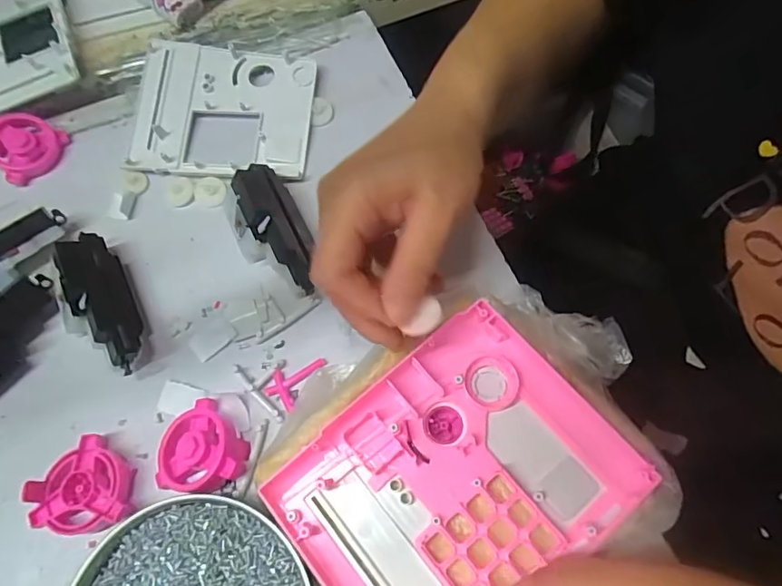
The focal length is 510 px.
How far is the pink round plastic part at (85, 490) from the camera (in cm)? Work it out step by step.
Edge pixels: (23, 485), (133, 485)
Physical size ≈ 6.5 cm
Size in the image = 133 − 23 = 110 px
Distance from the camera = focal length × physical size / size in the image = 510 × 6.5 / 110 = 30.1 cm
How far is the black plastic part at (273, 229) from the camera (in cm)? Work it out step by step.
Edge pixels: (247, 168), (312, 293)
Physical size ≈ 9.7 cm
Size in the image = √((312 − 247)² + (293 − 168)²) = 141 px
Distance from the camera = focal length × physical size / size in the image = 510 × 9.7 / 141 = 35.1 cm
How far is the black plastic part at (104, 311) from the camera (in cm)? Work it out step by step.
Edge pixels: (76, 240), (130, 374)
Physical size ≈ 9.7 cm
Size in the image = √((130 − 76)² + (374 − 240)²) = 144 px
Distance from the camera = focal length × physical size / size in the image = 510 × 9.7 / 144 = 34.4 cm
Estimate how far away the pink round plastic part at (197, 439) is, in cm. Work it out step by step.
Edge pixels: (203, 398), (203, 493)
Physical size ≈ 5.7 cm
Size in the image = 493 − 398 = 95 px
Distance from the camera = focal length × physical size / size in the image = 510 × 5.7 / 95 = 30.6 cm
